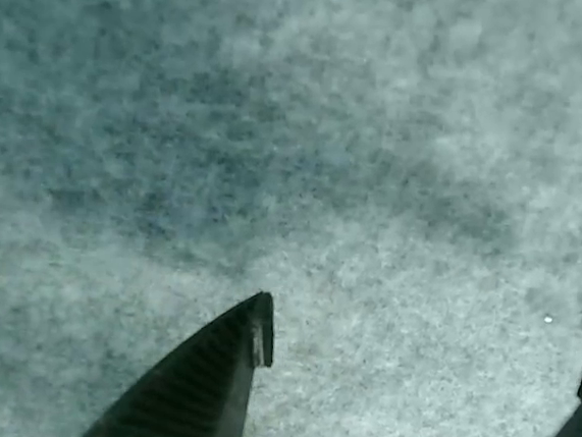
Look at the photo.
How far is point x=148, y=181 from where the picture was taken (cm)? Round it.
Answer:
12 centimetres
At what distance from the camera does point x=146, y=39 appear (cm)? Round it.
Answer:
11 centimetres
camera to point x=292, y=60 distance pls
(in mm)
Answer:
112 millimetres
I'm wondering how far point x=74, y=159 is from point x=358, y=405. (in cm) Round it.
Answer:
11 centimetres
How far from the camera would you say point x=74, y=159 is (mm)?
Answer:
121 millimetres
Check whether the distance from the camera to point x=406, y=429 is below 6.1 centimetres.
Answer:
no
